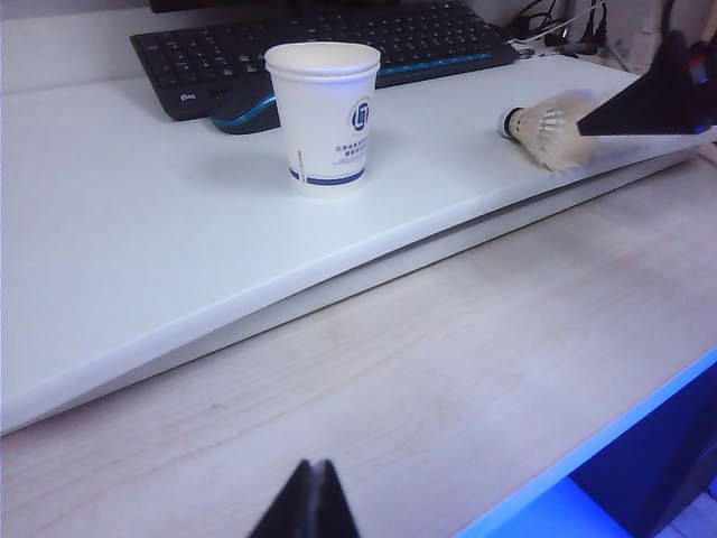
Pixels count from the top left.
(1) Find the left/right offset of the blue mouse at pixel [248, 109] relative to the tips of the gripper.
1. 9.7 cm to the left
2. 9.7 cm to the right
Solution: 1
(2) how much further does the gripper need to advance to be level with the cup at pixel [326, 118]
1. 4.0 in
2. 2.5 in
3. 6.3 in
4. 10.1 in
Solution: 4
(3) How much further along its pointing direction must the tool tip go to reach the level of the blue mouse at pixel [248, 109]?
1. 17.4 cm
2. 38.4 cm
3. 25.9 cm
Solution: 2
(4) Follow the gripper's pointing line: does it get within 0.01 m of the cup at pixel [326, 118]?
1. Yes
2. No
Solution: 2
